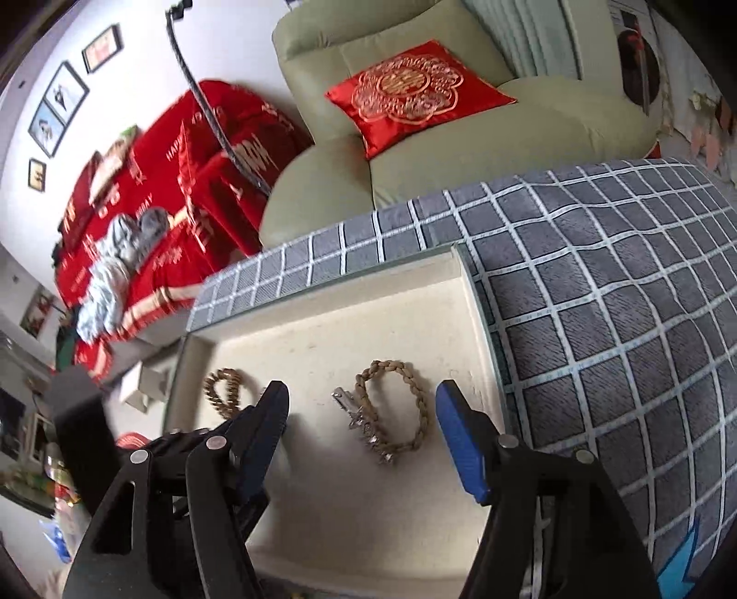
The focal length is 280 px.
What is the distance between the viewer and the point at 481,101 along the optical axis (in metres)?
0.492

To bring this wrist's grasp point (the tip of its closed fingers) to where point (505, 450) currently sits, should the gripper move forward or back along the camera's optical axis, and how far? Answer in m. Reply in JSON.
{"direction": "back", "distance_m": 0.059}

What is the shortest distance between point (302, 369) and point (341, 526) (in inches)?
4.87

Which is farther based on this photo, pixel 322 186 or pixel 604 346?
pixel 322 186

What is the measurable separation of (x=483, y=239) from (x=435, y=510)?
0.203 metres

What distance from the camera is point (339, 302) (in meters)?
0.229

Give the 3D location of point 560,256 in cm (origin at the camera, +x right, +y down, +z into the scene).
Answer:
(15.2, -4.4, 17.3)

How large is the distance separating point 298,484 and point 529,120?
0.707 m

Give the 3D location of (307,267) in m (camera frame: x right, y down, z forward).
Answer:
(-0.056, -0.051, 0.297)

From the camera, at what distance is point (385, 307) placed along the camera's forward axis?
218 mm

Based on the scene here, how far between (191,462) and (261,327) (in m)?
0.209

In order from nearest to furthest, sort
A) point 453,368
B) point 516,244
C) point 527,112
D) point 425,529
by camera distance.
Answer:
point 425,529
point 453,368
point 516,244
point 527,112

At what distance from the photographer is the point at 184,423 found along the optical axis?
24.0 cm

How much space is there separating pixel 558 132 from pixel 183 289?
1168mm

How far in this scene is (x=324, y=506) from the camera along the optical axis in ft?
0.502

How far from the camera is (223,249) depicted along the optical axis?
0.747 meters

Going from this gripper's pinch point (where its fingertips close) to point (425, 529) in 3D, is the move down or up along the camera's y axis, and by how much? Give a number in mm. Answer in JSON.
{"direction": "down", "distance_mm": 86}

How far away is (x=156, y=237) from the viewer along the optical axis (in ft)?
3.548

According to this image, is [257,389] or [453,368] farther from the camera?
[257,389]

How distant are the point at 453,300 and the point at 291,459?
0.164 metres

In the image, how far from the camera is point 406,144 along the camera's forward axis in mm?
555

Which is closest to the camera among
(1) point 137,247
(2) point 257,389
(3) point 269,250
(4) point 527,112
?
(2) point 257,389

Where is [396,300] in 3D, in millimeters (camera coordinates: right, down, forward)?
(27, -11, 217)

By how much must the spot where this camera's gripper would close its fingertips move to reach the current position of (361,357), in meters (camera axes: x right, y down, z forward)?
(-0.001, -0.006, 0.074)

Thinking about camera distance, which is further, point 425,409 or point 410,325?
point 410,325

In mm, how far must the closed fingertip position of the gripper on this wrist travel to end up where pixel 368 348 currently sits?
77

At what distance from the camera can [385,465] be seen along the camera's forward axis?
155 millimetres
